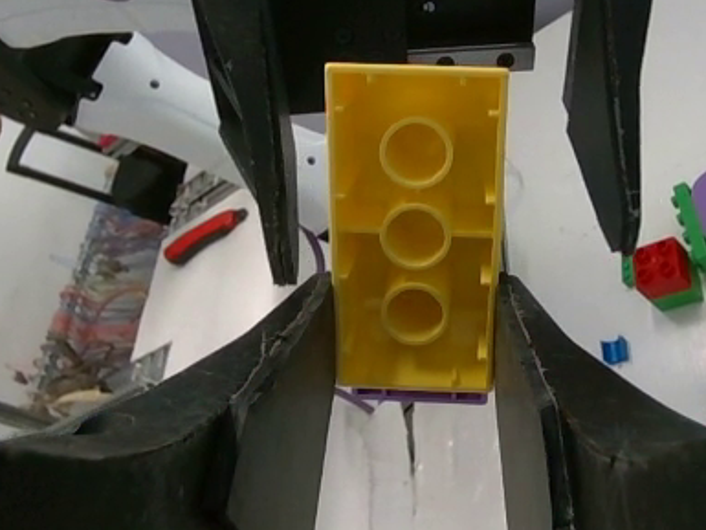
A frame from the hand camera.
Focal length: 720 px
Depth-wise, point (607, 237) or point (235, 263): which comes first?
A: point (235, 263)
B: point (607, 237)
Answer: B
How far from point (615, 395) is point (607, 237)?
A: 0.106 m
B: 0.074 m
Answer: A
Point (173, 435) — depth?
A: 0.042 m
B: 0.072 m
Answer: B
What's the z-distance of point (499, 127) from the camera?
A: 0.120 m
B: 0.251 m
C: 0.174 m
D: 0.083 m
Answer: A
